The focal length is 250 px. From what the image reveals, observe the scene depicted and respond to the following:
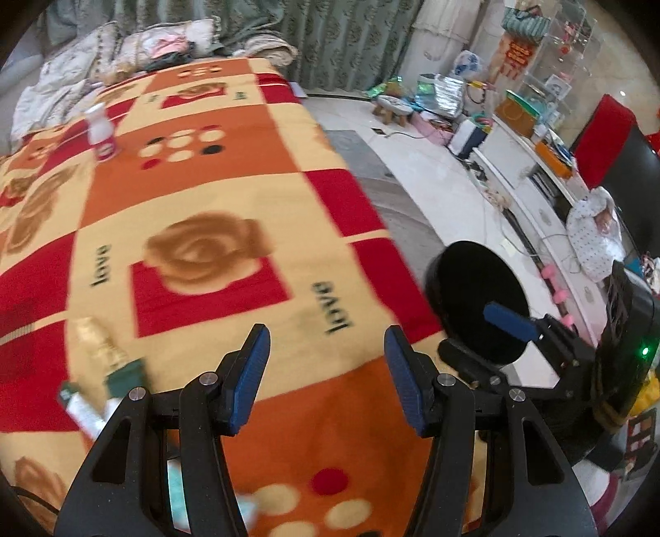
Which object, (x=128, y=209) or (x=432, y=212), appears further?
(x=432, y=212)

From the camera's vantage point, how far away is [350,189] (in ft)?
1.105

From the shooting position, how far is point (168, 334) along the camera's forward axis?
0.195 m

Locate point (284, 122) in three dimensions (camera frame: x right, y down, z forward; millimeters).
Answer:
(-77, -271, 409)

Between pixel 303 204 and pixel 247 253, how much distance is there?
97mm

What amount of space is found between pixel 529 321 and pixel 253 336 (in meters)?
0.220

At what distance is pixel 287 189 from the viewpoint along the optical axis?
0.314 metres

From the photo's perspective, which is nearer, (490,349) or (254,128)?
(490,349)

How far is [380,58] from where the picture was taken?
1631 millimetres

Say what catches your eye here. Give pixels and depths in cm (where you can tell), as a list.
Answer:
- checked blanket (206, 231): 25.8 cm
- white cabinet (520, 174): 117.2 cm
- black bin (479, 298)

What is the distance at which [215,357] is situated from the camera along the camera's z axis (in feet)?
0.641

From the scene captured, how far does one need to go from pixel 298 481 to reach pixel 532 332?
0.769 feet

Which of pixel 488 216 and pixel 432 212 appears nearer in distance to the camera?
pixel 432 212

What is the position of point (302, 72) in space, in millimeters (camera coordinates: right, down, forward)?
(-189, -1571, 1574)

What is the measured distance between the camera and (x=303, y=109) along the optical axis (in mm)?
459

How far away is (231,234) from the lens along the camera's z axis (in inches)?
10.34

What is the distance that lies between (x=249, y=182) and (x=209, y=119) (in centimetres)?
22.1

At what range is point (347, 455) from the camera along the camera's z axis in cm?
17.1
